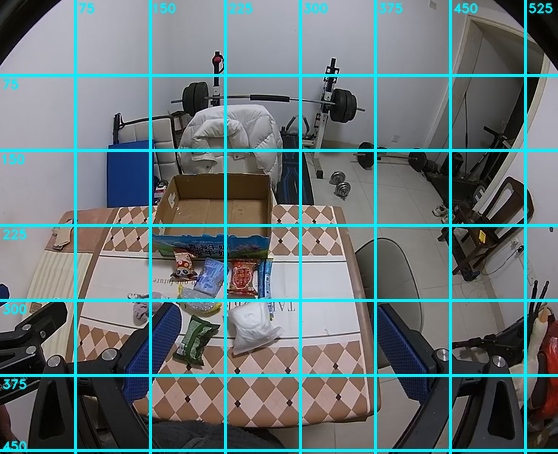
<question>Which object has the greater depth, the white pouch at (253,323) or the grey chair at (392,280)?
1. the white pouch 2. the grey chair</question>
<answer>2. the grey chair</answer>
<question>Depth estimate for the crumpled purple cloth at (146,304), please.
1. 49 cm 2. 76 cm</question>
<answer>1. 49 cm</answer>
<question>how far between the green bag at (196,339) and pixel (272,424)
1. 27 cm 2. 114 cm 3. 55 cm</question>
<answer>1. 27 cm</answer>
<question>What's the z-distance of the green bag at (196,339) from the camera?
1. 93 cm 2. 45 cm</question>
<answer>2. 45 cm</answer>
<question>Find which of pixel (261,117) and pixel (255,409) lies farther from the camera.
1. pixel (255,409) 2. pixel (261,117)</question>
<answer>2. pixel (261,117)</answer>
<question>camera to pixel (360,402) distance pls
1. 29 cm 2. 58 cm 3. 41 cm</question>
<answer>3. 41 cm</answer>
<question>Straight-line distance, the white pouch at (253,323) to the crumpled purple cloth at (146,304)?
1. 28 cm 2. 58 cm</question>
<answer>1. 28 cm</answer>
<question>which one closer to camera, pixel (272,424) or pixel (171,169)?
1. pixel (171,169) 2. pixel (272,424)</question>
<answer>2. pixel (272,424)</answer>
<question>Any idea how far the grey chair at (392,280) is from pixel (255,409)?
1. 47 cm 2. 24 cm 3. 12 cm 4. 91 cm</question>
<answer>1. 47 cm</answer>
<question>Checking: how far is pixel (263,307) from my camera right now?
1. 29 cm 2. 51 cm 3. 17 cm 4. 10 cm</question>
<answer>2. 51 cm</answer>
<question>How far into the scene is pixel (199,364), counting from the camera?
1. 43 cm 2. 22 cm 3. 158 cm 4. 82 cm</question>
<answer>1. 43 cm</answer>
